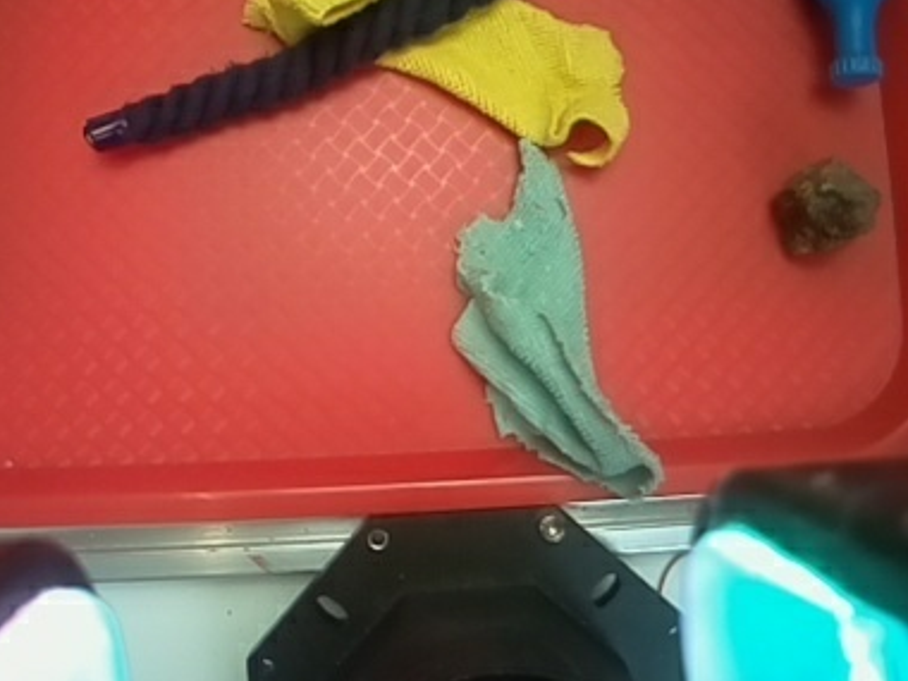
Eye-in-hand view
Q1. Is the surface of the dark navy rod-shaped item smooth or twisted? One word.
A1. Twisted

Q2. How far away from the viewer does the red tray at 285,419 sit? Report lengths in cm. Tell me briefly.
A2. The camera is separated from the red tray at 285,419 by 27.7 centimetres.

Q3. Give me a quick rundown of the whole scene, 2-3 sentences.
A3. A red tray holds a yellow cloth with a dark twisted rod-like item lying over it, a pale green-teal cloth, a rough brown lump and part of a blue object at the top right. The teal cloth hangs over the tray's near rim. Black gripper hardware and blurry, brightly lit parts show along the bottom edge.

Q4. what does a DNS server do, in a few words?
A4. Translates domain names into IP addresses

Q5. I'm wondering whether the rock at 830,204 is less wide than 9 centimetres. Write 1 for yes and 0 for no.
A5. 1

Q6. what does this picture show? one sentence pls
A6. A wrist or gripper camera view looking down at a red tray with a few loose items on it, including two cloths, a dark twisted rod-like item and a brown lump.

